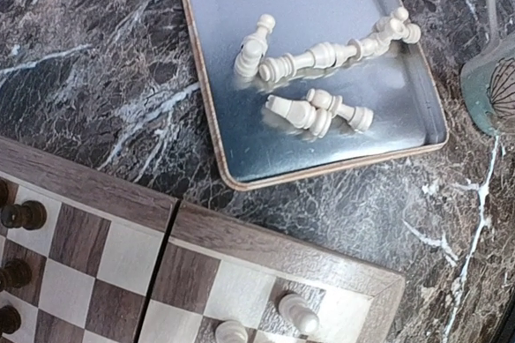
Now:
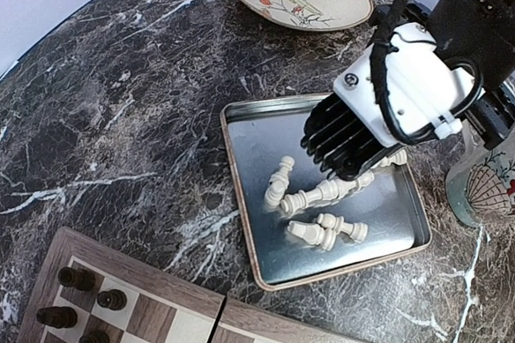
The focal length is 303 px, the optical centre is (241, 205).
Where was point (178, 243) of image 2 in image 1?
[117, 131]
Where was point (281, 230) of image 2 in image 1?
[257, 109]
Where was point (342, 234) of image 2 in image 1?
[338, 121]
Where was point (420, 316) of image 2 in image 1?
[430, 234]
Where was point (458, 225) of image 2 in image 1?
[473, 129]
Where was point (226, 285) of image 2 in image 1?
[181, 184]
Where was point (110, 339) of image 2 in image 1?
[32, 270]
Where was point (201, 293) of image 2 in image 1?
[143, 196]
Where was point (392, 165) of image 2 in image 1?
[400, 43]
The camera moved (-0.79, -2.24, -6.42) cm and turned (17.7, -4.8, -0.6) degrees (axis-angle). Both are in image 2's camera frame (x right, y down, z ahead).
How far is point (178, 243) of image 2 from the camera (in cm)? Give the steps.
In image 1: (117, 131)
Lens distortion: too large to triangulate
Depth ≈ 24.1 cm
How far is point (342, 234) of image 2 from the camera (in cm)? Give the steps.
In image 1: (338, 121)
Lens distortion: too large to triangulate
Depth ≈ 24.9 cm
